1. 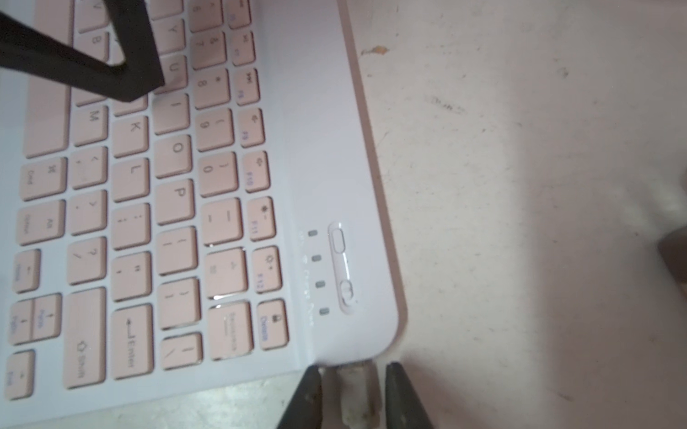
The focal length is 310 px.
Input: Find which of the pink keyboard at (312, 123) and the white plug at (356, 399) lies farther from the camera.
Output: the pink keyboard
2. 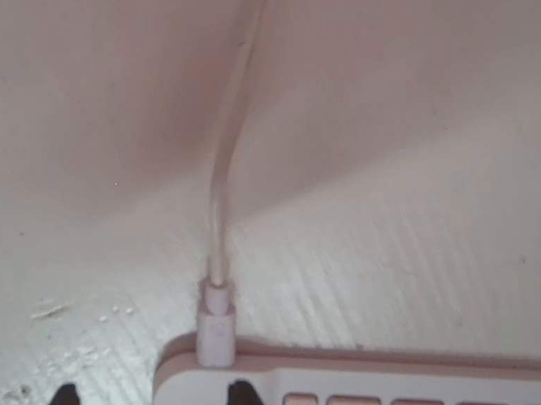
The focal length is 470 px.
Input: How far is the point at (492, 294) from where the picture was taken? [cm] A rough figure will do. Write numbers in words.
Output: fifteen centimetres
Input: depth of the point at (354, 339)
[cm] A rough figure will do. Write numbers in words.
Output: fifteen centimetres
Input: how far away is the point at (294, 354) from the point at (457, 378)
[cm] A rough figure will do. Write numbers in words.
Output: four centimetres
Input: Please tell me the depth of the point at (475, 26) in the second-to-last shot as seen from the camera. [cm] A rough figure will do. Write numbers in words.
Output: twelve centimetres
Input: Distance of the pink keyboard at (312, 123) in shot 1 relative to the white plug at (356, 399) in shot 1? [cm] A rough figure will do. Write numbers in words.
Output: nine centimetres
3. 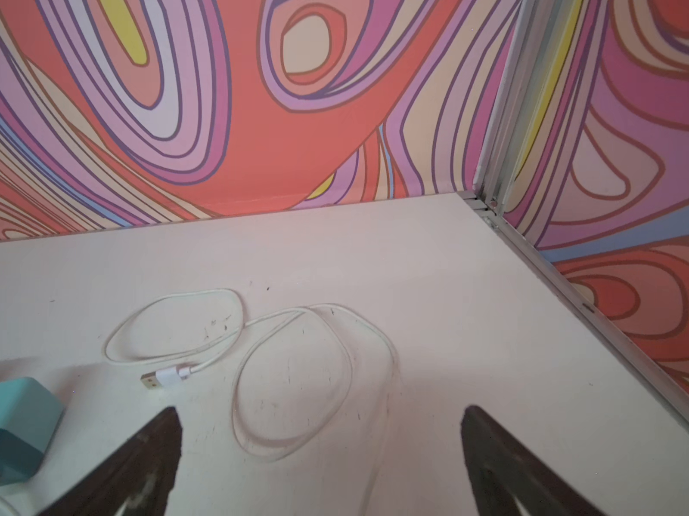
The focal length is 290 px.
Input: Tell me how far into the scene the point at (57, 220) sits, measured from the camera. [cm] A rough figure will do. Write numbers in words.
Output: forty centimetres
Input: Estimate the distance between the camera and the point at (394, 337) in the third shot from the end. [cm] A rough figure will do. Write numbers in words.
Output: ten centimetres
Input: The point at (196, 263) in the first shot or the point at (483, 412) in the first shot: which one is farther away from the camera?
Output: the point at (196, 263) in the first shot
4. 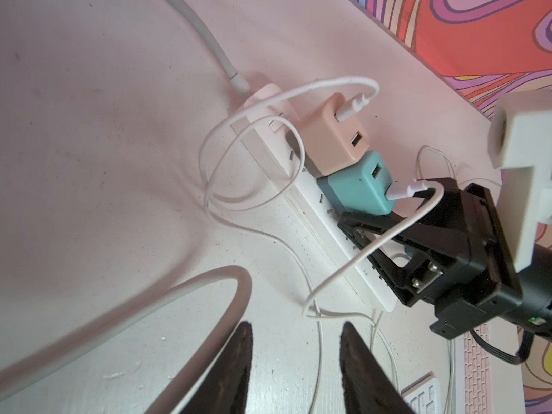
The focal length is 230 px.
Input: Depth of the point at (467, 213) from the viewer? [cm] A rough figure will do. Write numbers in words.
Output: fifteen centimetres
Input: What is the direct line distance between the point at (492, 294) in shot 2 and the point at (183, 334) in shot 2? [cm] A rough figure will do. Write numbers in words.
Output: nine centimetres
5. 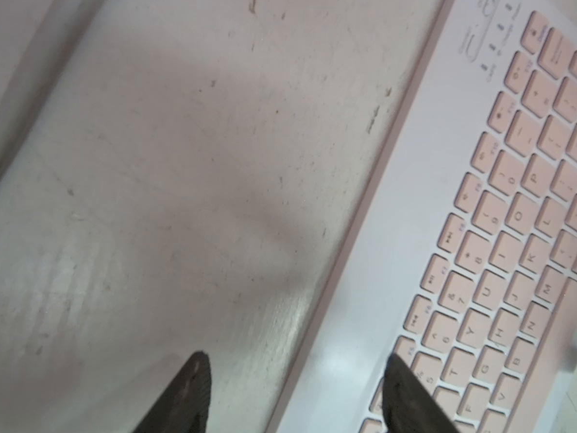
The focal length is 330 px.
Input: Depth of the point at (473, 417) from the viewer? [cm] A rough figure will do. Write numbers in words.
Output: fifteen centimetres
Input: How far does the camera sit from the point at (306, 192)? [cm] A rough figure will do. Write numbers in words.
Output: eleven centimetres
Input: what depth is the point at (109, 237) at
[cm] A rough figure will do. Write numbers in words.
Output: ten centimetres
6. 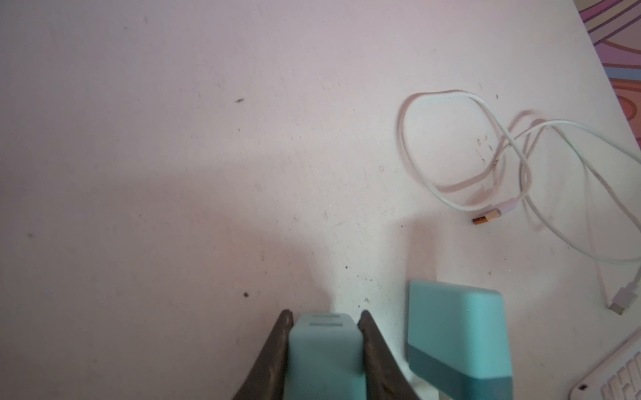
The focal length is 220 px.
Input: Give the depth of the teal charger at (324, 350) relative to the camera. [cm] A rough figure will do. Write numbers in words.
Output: seven centimetres
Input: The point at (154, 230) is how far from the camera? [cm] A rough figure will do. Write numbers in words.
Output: ten centimetres
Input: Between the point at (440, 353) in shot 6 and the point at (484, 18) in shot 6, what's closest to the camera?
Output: the point at (440, 353) in shot 6
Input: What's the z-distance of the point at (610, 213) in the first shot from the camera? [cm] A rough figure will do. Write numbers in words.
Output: ten centimetres
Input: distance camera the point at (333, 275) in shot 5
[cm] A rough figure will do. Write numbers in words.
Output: twelve centimetres
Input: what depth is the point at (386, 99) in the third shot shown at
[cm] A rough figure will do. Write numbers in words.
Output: thirty-eight centimetres
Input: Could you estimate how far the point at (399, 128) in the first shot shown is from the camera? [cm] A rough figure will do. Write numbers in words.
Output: eleven centimetres
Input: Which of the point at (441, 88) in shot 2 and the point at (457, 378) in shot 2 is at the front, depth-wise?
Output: the point at (441, 88) in shot 2
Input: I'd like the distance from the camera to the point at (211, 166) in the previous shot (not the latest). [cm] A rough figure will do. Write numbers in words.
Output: ten centimetres
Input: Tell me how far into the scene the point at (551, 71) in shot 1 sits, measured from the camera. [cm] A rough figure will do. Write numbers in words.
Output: eleven centimetres
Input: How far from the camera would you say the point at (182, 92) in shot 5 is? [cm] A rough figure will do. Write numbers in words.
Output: nine centimetres
